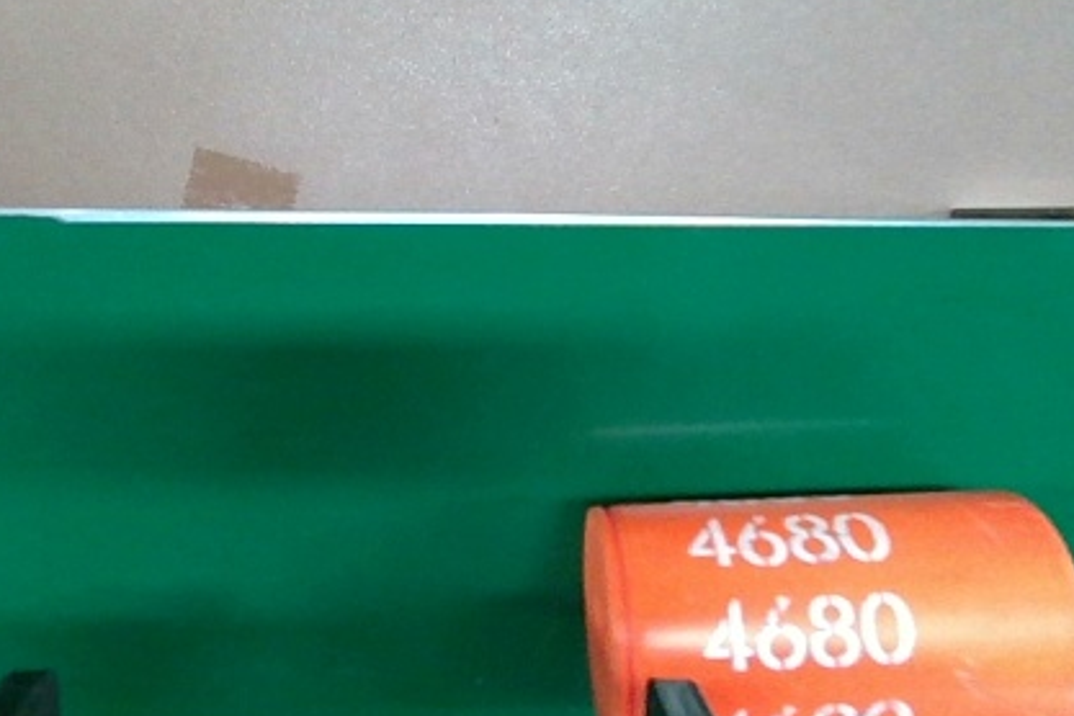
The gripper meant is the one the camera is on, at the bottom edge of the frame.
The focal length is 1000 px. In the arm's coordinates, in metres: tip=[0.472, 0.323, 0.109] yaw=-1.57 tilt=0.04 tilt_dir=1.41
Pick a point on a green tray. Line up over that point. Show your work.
Green tray: pixel (261, 480)
Where the gripper would land: (381, 604)
Gap right in the image ≈ -0.024 m
Gap up in the image ≈ 0.027 m
Image right, in the arm's axes = (cos(yaw), sin(yaw)) = (cos(-1.57), sin(-1.57)) = (0.001, -1.000)
Image up, in the arm's axes = (-sin(yaw), cos(yaw)) = (1.000, 0.001)
Move = gap right · image right + gap up · image up = -0.024 · (0.001, -1.000) + 0.027 · (1.000, 0.001) = (0.027, 0.024) m
Goal = tip + move = (0.472, 0.323) + (0.027, 0.024) = (0.499, 0.347) m
Distance to move = √(0.027² + 0.024²) = 0.036 m
Lined up already (within 0.02 m)? 0.036 ≥ 0.02, so no
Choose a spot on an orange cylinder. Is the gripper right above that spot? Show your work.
Orange cylinder: pixel (920, 619)
Where the gripper would land: (381, 604)
Gap right in the image ≈ 0.095 m
Gap up in the image ≈ 0.010 m
Image right, in the arm's axes = (cos(yaw), sin(yaw)) = (cos(-1.57), sin(-1.57)) = (0.001, -1.000)
Image up, in the arm's axes = (-sin(yaw), cos(yaw)) = (1.000, 0.001)
Move = gap right · image right + gap up · image up = 0.095 · (0.001, -1.000) + 0.010 · (1.000, 0.001) = (0.010, -0.095) m
Goal = tip + move = (0.472, 0.323) + (0.010, -0.095) = (0.482, 0.228) m
Distance to move = √(0.010² + (-0.095)²) = 0.096 m
Lined up (within 0.02 m)? 0.096 ≥ 0.02, so no
